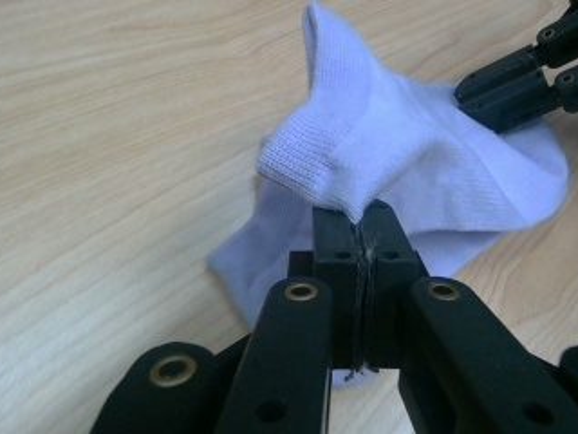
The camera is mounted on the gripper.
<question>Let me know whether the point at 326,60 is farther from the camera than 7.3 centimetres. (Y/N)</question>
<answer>Y.</answer>
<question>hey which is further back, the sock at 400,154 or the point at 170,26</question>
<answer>It's the point at 170,26.</answer>
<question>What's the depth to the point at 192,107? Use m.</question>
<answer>Estimated at 0.185 metres.</answer>
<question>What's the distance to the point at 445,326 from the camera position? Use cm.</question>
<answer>I'd say 6.1 centimetres.</answer>
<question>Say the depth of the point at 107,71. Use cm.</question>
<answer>I'd estimate 18.8 centimetres.</answer>
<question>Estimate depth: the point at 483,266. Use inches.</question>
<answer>6.5 inches from the camera.</answer>
